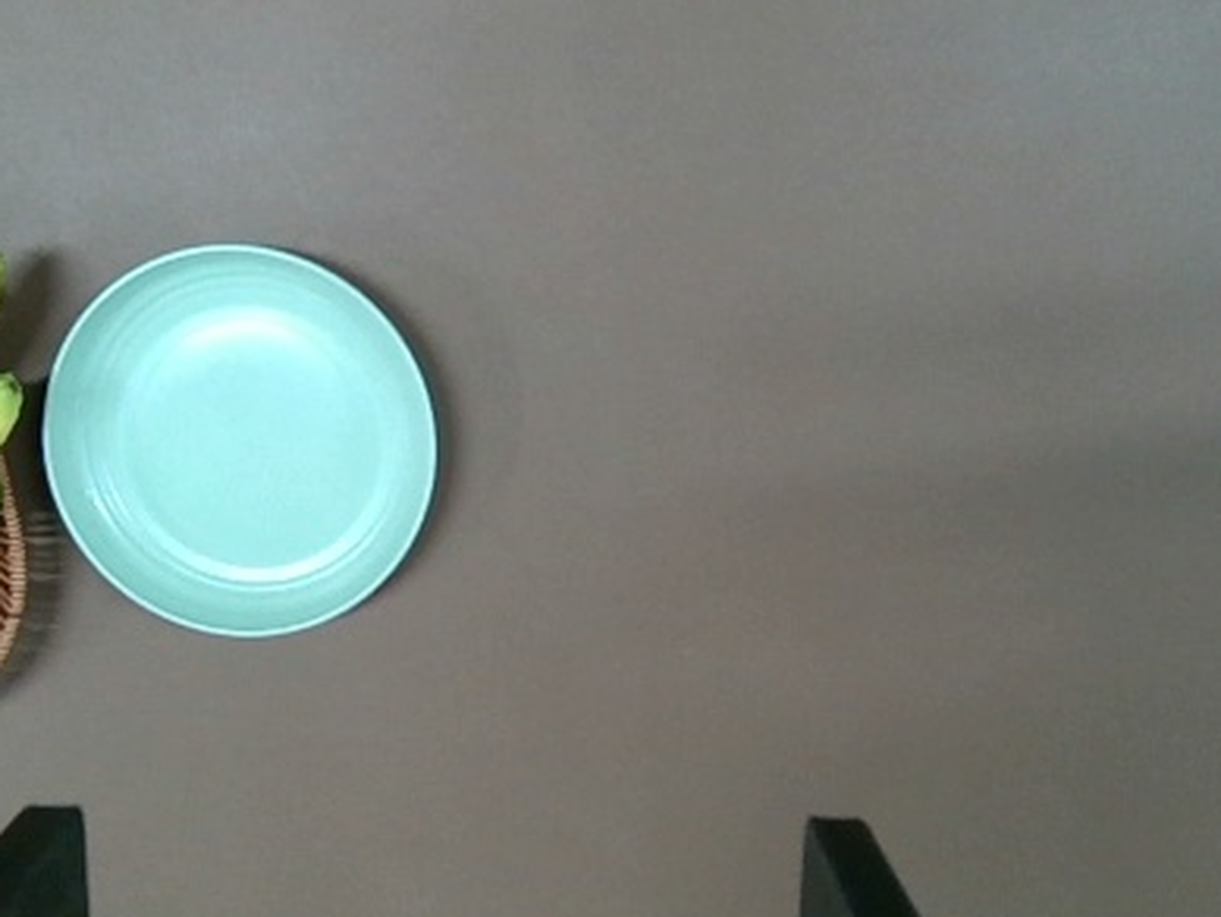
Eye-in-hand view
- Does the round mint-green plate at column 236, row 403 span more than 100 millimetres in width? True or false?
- True.
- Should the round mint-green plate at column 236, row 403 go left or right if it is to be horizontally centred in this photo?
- Right.
